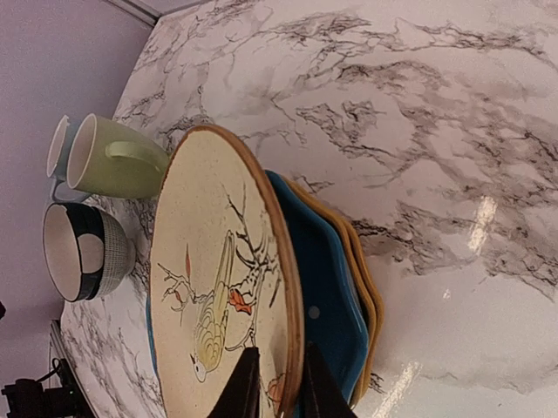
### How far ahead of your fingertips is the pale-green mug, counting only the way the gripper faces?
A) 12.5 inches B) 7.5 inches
B)

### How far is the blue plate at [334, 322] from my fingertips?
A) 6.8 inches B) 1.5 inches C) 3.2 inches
B)

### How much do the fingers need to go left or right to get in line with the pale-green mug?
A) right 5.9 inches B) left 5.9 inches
B)

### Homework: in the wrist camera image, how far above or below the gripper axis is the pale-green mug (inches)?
up 0.5 inches

